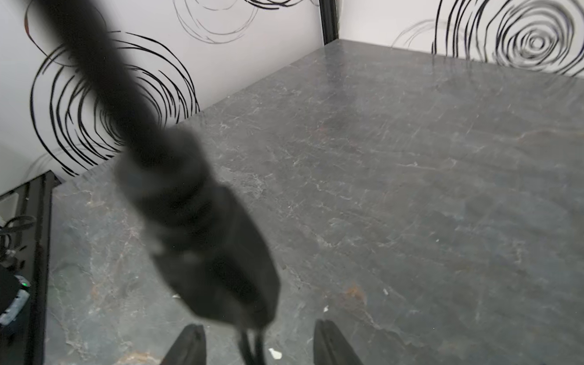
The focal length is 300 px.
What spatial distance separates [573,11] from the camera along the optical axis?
0.447 m

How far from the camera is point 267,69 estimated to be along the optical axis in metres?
0.730

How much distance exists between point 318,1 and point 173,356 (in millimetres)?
824

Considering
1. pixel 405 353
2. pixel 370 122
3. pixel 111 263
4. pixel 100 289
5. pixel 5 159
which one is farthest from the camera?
pixel 5 159

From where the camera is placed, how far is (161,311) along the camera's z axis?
0.942 ft

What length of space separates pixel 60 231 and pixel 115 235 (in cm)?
10.6

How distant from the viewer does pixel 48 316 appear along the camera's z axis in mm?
303

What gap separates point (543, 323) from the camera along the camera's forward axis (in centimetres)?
23.6

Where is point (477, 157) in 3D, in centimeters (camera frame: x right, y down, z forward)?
(20.9, -2.8, 36.3)

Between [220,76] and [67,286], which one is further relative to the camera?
[220,76]

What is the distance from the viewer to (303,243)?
0.316 metres

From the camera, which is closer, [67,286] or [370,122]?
[67,286]

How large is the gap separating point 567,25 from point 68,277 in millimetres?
749

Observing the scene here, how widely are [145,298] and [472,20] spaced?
0.654 meters

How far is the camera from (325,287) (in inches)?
11.00

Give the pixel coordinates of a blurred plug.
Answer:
(211, 253)

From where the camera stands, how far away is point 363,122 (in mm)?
456

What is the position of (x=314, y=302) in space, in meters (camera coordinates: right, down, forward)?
(0.018, 0.099, 0.270)
